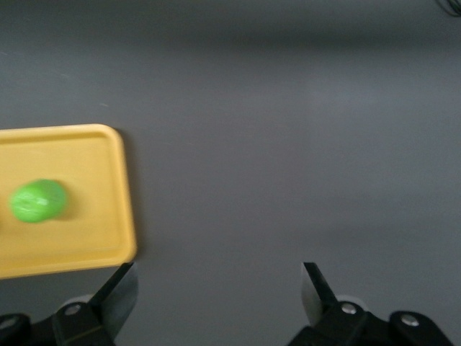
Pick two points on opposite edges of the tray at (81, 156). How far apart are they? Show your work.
True size: about 27.0 cm
Opposite edges: (58, 126), (68, 270)
Size in pixels = sqrt((68 - 58)^2 + (270 - 126)^2) = 144 px
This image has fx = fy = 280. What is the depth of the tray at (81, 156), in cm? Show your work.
Depth = focal length * true size / size in pixels = 280 * 27.0 / 144 = 52.5 cm
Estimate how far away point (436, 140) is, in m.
0.59
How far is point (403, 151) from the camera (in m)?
0.59
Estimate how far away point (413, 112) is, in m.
0.58
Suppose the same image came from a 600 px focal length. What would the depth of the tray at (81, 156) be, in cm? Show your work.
Depth = focal length * true size / size in pixels = 600 * 27.0 / 144 = 112.5 cm
